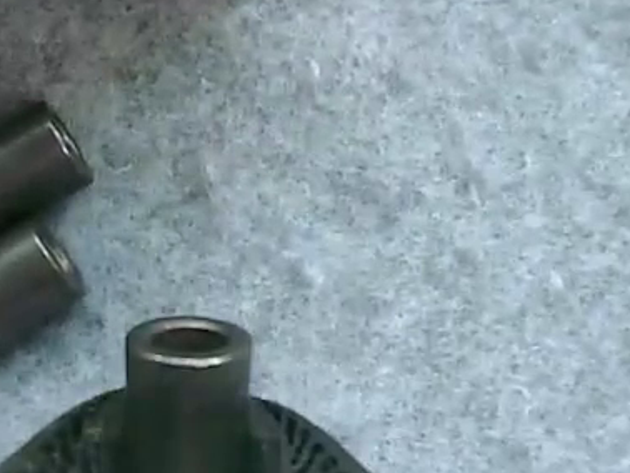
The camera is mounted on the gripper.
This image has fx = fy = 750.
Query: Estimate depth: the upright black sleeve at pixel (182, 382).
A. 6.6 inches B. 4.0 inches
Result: B
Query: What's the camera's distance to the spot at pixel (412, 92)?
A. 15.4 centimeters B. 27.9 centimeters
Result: A
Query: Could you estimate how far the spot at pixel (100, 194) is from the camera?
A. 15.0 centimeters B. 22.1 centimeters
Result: A
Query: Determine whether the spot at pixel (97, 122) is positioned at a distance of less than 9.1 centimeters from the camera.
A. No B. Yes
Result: A
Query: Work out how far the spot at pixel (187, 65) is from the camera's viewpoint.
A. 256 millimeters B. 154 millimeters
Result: B
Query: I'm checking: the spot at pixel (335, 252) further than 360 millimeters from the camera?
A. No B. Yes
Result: A
